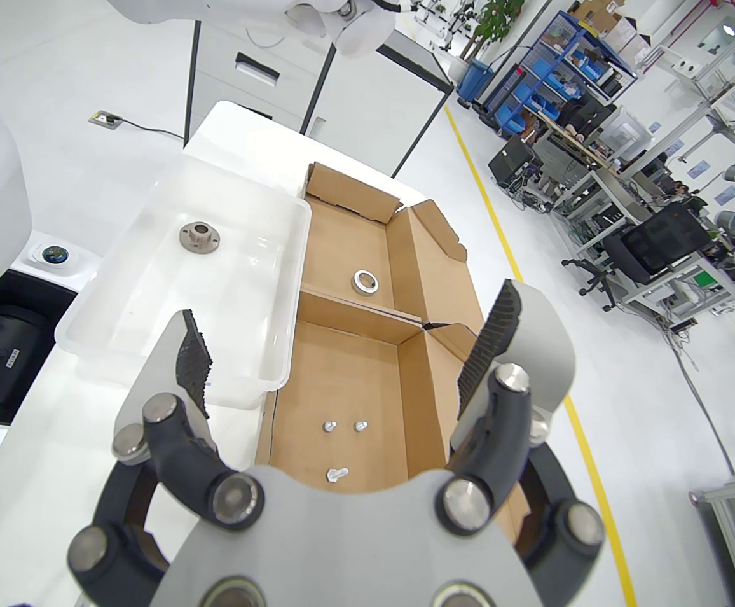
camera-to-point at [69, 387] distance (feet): 0.9
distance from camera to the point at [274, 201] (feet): 1.5
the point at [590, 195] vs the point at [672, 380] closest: point at [672, 380]
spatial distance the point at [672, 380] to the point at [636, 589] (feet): 7.5
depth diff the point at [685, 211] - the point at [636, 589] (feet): 4.2
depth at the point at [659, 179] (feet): 12.7
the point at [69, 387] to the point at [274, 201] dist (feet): 1.1
